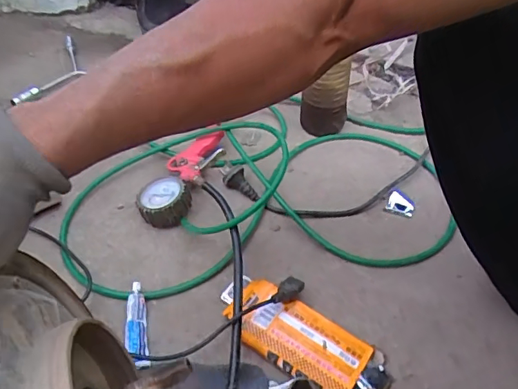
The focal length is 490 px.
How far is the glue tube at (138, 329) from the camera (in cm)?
55.5
